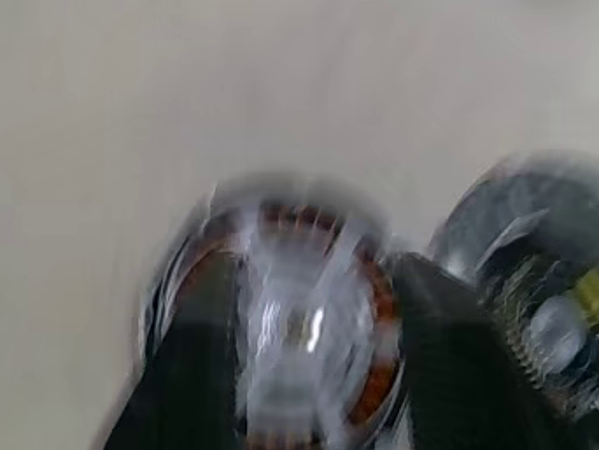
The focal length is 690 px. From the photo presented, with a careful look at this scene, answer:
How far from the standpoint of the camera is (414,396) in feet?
0.310

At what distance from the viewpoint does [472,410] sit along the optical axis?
0.076 metres

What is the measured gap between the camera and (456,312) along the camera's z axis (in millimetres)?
85

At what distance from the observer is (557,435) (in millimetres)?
70

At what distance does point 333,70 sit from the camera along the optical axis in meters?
0.254

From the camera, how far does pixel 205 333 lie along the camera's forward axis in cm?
7.9

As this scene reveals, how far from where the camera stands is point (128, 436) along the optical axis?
0.068m
